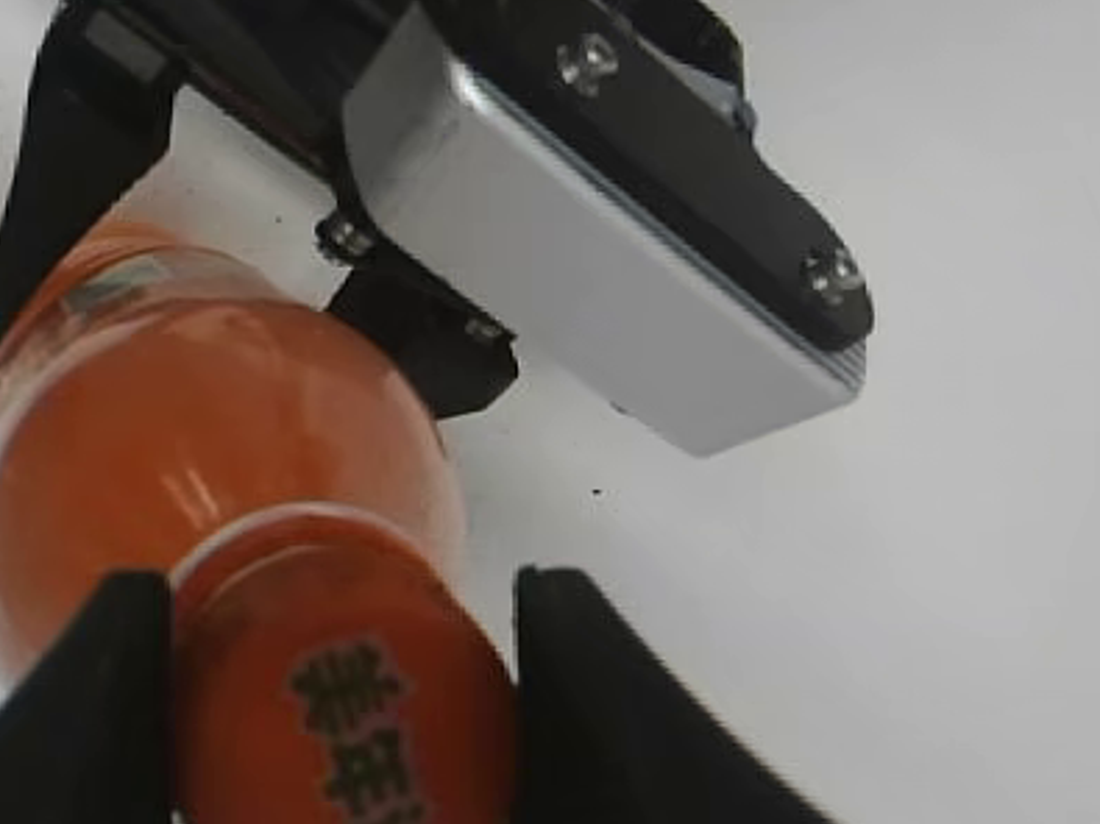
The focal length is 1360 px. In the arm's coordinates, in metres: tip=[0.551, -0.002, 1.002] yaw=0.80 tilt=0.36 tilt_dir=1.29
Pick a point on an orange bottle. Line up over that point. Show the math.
Orange bottle: pixel (176, 418)
Spot straight below the gripper: (346, 683)
Offset right in the picture ≈ -0.006 m
Offset up in the picture ≈ 0.015 m
Picture right, in the arm's axes = (cos(yaw), sin(yaw)) = (cos(0.80), sin(0.80)) = (0.697, 0.717)
Picture up, in the arm's axes = (-sin(yaw), cos(yaw)) = (-0.717, 0.697)
Move = offset right · picture right + offset up · picture up = -0.006 · (0.697, 0.717) + 0.015 · (-0.717, 0.697) = (-0.015, 0.006) m
Goal = tip + move = (0.551, -0.002) + (-0.015, 0.006) = (0.536, 0.004) m
Length of the move = √((-0.015)² + 0.006²) = 0.016 m
Lined up already (within 0.02 m)? 0.016 < 0.02, so yes
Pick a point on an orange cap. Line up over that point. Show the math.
Orange cap: pixel (343, 702)
Spot straight below the gripper: (346, 683)
Offset right in the picture ≈ -0.004 m
Offset up in the picture ≈ 0.004 m
Picture right, in the arm's axes = (cos(yaw), sin(yaw)) = (cos(0.80), sin(0.80)) = (0.697, 0.717)
Picture up, in the arm's axes = (-sin(yaw), cos(yaw)) = (-0.717, 0.697)
Move = offset right · picture right + offset up · picture up = -0.004 · (0.697, 0.717) + 0.004 · (-0.717, 0.697) = (-0.006, 0.000) m
Goal = tip + move = (0.551, -0.002) + (-0.006, 0.000) = (0.545, -0.002) m
Length of the move = √((-0.006)² + 0.000²) = 0.006 m
Lined up already (within 0.02 m)? 0.006 < 0.02, so yes
